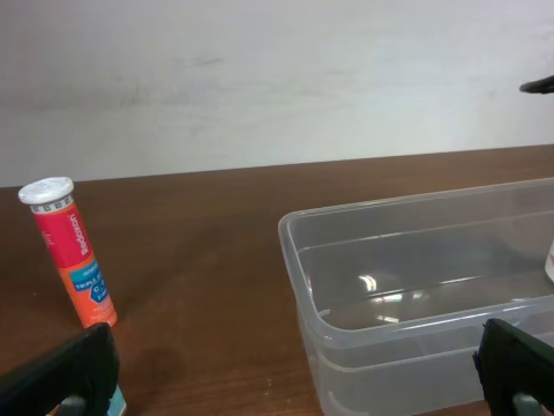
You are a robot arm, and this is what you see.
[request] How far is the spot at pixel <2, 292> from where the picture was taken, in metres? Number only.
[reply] 0.396
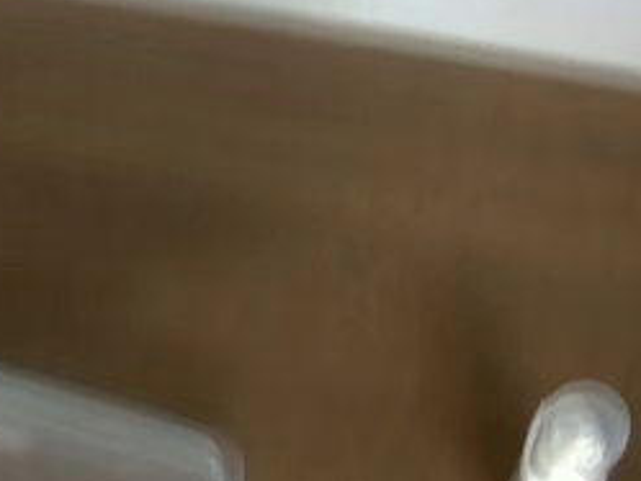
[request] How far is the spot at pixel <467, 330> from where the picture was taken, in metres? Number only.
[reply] 0.473
